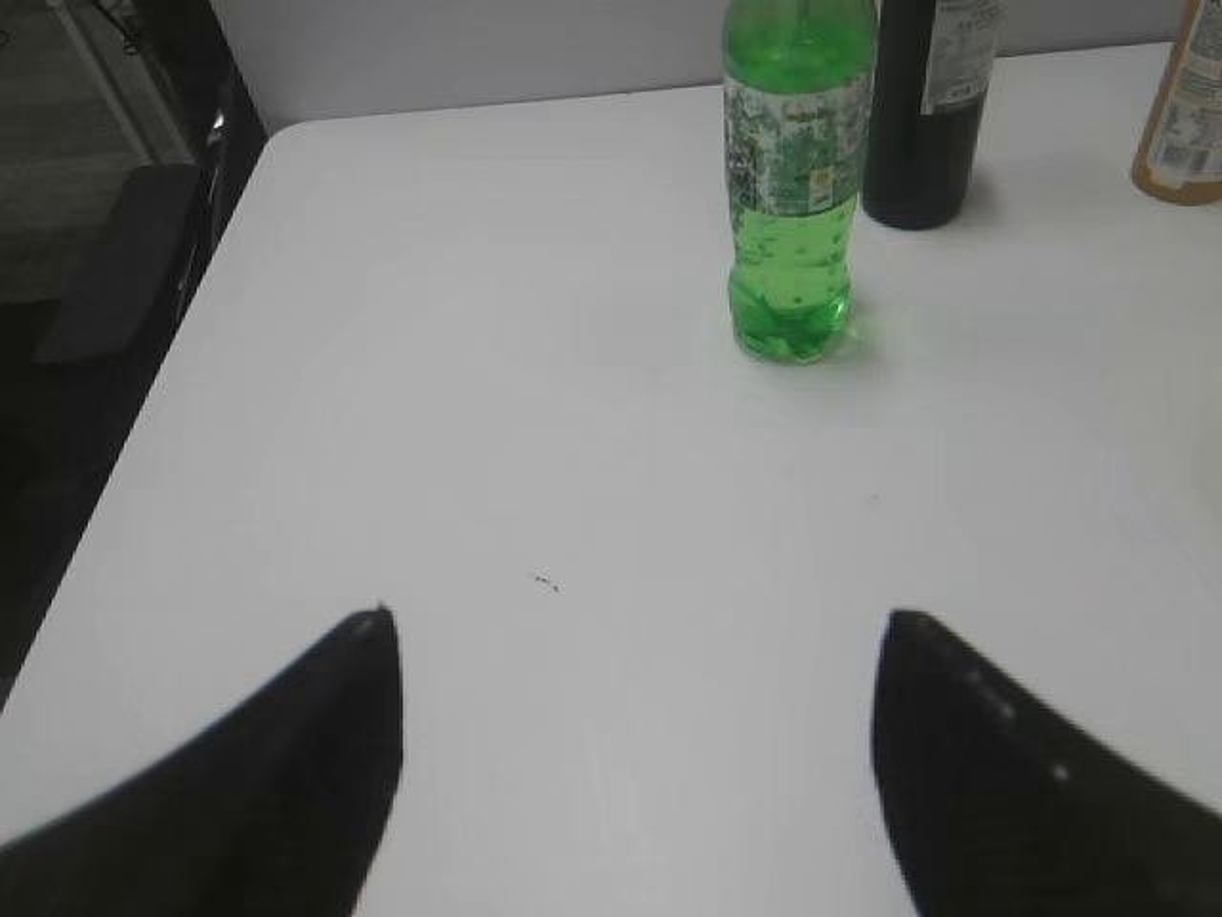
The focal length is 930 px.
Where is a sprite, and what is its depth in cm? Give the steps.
Location: (799, 180)
Edge pixels: (726, 182), (862, 182)
Size in pixels = 862 - 726 = 136 px
Physical size ≈ 5.7 cm
Depth = focal length * physical size / size in pixels = 930 * 5.7 / 136 = 39.0 cm
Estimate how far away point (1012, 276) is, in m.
0.50
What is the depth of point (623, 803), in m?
0.34
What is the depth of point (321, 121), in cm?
67.0
